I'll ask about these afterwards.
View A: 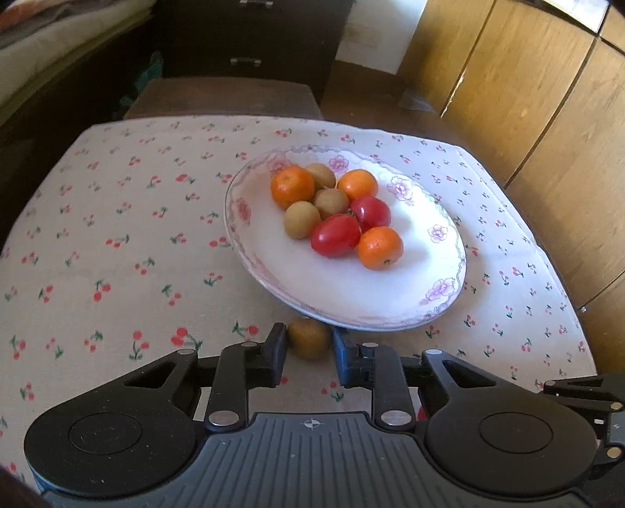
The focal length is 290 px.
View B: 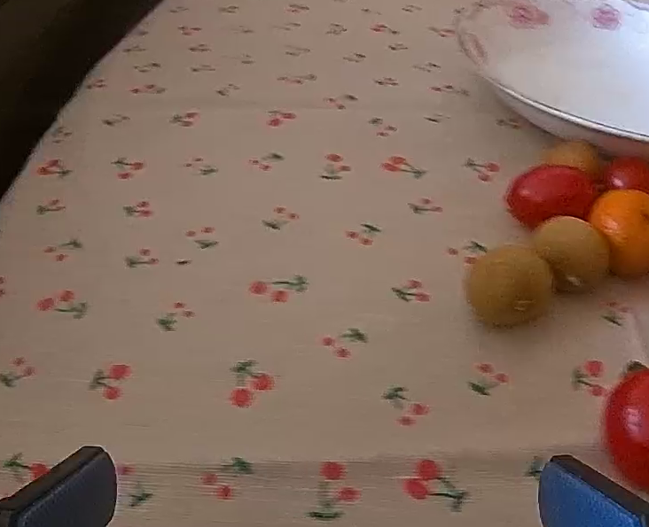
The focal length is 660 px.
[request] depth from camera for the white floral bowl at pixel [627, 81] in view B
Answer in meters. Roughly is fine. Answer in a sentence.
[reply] It's roughly 0.34 metres from the lens.
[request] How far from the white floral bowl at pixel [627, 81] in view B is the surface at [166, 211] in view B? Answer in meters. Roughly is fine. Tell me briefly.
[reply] Roughly 0.26 metres in a straight line.
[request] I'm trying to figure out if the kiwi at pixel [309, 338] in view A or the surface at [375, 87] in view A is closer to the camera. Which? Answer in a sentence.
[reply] The kiwi at pixel [309, 338] in view A is closer.
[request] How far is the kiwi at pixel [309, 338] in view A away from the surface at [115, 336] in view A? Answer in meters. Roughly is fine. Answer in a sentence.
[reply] The distance is about 0.12 metres.
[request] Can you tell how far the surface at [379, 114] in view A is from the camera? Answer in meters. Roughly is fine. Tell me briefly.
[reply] 1.06 metres.
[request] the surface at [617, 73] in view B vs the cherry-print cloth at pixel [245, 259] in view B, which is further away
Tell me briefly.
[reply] Farther: the surface at [617, 73] in view B
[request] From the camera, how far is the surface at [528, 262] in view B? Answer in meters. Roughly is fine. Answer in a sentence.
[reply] I'd say 0.22 metres.
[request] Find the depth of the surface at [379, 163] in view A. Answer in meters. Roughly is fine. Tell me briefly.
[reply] Roughly 0.26 metres.
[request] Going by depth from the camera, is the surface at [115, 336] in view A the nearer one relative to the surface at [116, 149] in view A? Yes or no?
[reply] Yes.
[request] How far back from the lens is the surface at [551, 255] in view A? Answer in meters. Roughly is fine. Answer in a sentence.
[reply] The depth is 0.58 metres.
